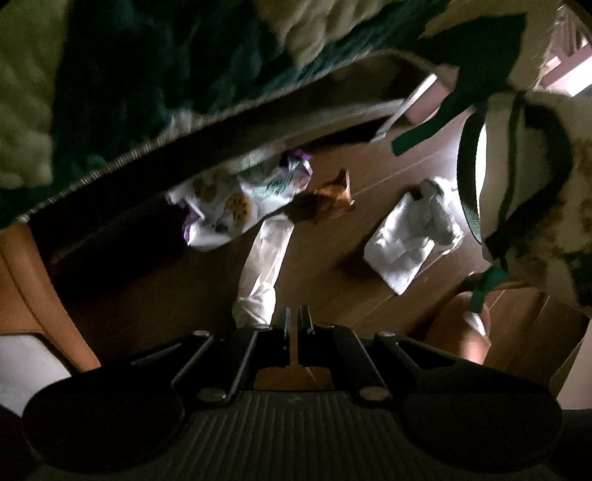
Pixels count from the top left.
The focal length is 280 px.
Of the crumpled white paper bag at pixel (x=411, y=241) and the surface at (x=418, y=67), the one with the larger depth is the crumpled white paper bag at pixel (x=411, y=241).
The z-distance from the camera to the surface at (x=153, y=104) is 8.7 cm.
The camera is separated from the wooden floor at pixel (x=326, y=266) by 33.6 cm.
The depth of the surface at (x=358, y=96) is 26.1 cm.
